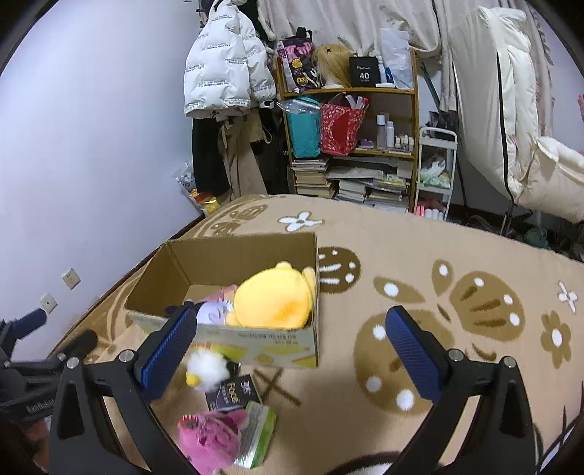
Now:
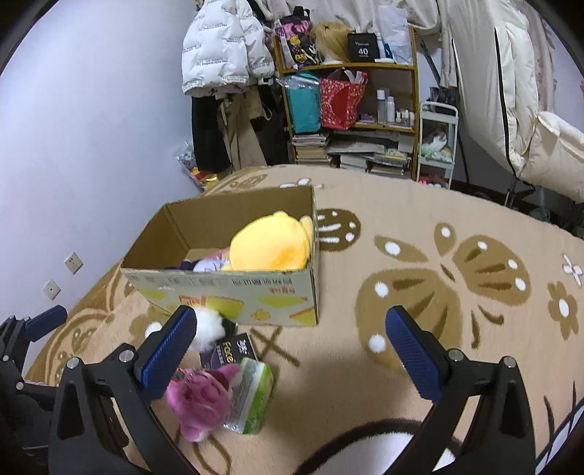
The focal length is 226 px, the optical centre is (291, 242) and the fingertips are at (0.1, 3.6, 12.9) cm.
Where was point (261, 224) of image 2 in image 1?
[264, 277]
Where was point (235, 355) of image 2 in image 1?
[239, 395]
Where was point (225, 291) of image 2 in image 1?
[230, 340]
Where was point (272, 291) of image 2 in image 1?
[276, 343]
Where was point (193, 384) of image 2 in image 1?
[207, 431]
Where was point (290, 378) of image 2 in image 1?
[292, 416]
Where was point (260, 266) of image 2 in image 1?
[264, 320]
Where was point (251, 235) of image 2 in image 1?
[255, 288]
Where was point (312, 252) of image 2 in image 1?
[315, 303]
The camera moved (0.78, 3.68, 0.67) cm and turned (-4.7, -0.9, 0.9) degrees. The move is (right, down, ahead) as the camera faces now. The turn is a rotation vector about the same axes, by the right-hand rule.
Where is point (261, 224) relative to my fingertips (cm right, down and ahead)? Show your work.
In image 1: (264, 277)
Lens distortion: small
Without the rotation = (264, 277) rotated by (4.7, 0.9, -0.9) degrees = (268, 259)
Shift in y = 259 - 224 = 35 px
Pixels from centre = 259 - 242 = 17 px
Depth = (focal length · move down - pixels from centre · move ahead) / shift = (226 · 3.68 - 17 · 0.67) / 35 = (831.68 - 11.39) / 35 = 820.29 / 35 = 23.4 cm
Right of the camera = (x - centre x) · depth / focal length = (261 - 291) · 23.4 / 226 = -3.1 cm
Down from the camera = (y - centre y) · depth / focal length = (224 - 242) · 23.4 / 226 = -1.9 cm
Offset = (right, down, depth) - fingertips = (-3.1, -1.9, 23.4) - (0.1, 3.6, 12.9) = (-3.2, -5.5, 10.5) cm
Is that point where the fingertips would close? no
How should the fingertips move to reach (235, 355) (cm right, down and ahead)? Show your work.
In image 1: (239, 395)
Lens distortion: too large to triangulate
Depth by eye ≈ 22.5 cm
Right of the camera ≈ -6.2 cm
Down from the camera ≈ 12.6 cm
Offset = (right, down, depth) - fingertips = (-6.2, 12.6, 22.5) - (0.1, 3.6, 12.9) = (-6.3, 9.0, 9.6) cm
Is that point where the fingertips would close? no
